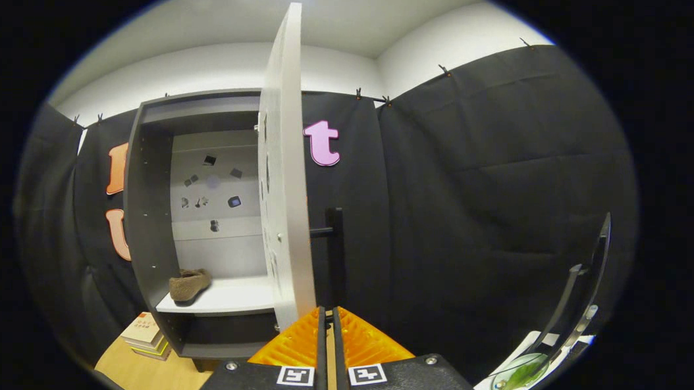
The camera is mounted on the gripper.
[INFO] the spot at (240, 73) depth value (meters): 0.905
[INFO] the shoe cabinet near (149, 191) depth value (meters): 0.420
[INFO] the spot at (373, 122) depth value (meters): 1.055
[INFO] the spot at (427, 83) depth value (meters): 0.906
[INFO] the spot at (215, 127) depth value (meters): 0.620
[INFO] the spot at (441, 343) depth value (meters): 0.773
